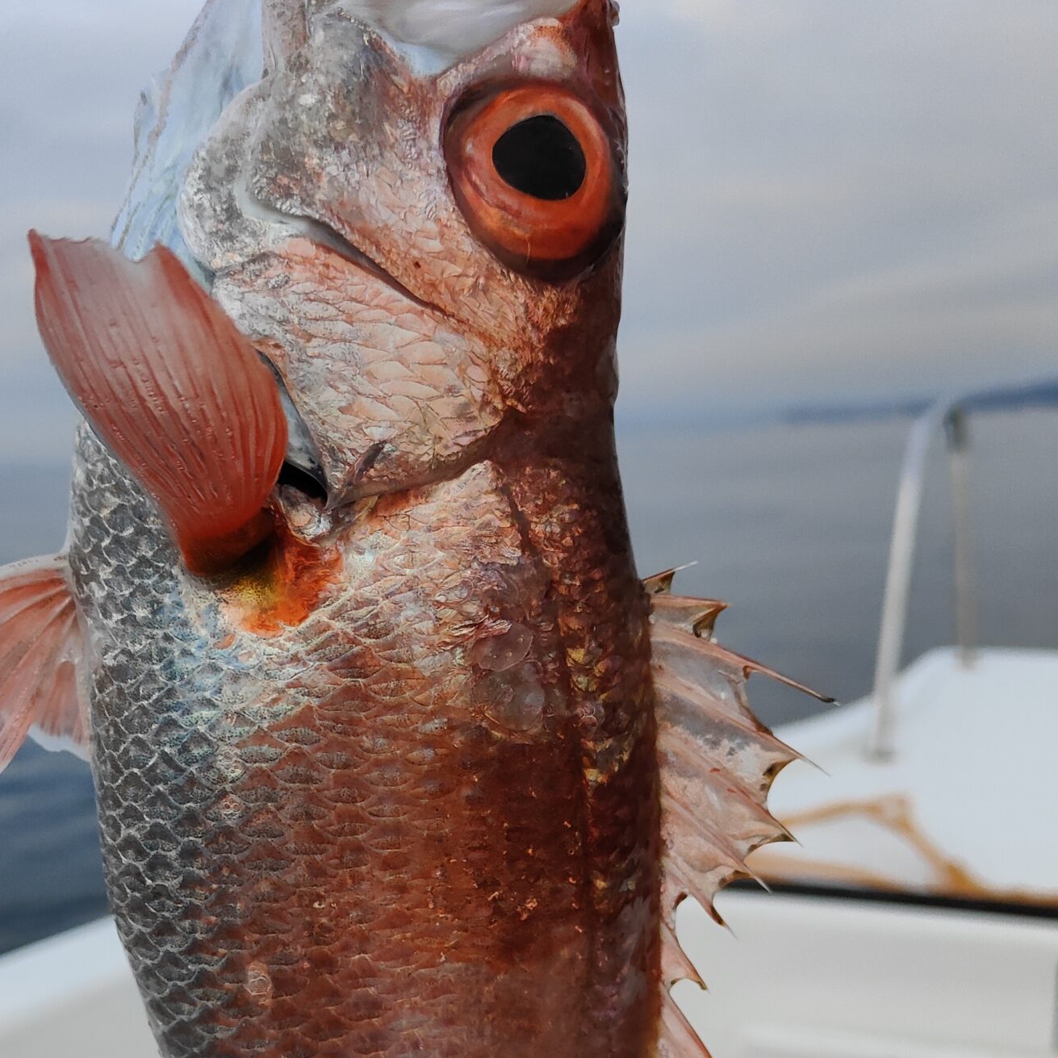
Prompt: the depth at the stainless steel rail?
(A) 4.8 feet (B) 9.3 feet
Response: (A)

